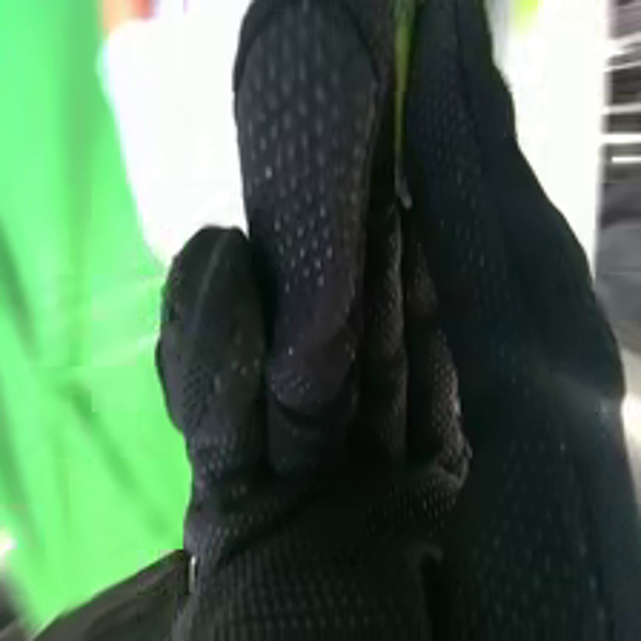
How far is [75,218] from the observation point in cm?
85.7

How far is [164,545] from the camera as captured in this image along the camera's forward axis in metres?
1.109

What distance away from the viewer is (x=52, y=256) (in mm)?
847

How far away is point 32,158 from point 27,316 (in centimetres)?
23.3

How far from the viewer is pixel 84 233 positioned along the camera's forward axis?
0.872 meters

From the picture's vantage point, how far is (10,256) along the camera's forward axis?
0.805 metres

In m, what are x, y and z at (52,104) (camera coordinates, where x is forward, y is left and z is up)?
(0.804, 0.681, 0.301)

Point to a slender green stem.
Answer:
(404, 78)

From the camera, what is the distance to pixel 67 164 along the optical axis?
83.2 centimetres

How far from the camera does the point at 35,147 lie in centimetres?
79.8

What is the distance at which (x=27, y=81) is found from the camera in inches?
30.58

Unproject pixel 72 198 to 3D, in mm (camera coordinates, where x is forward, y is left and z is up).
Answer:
(847, 665, 177)
